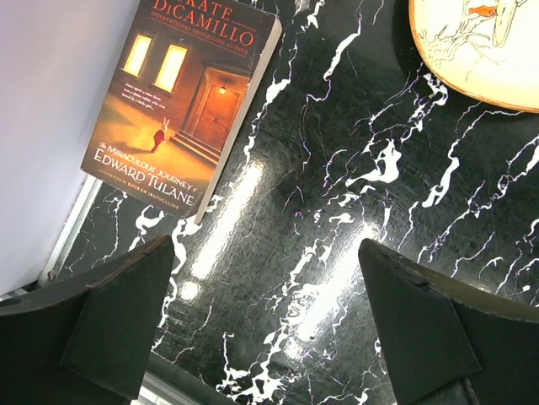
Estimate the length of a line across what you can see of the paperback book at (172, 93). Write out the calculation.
Actual span ≈ 12.9 cm
Edges: (115, 68), (242, 123)
Span in the image = √((242 - 115)² + (123 - 68)²) = 138 px
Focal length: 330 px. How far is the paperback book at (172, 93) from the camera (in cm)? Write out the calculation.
Depth = focal length × actual span / span in the image = 330 × 12.9 / 138 = 30.8 cm
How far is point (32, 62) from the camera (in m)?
0.238
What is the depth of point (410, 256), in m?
0.311
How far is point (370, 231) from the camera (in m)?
0.313
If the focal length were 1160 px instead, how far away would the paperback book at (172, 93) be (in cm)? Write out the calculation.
Depth = focal length × actual span / span in the image = 1160 × 12.9 / 138 = 108.4 cm
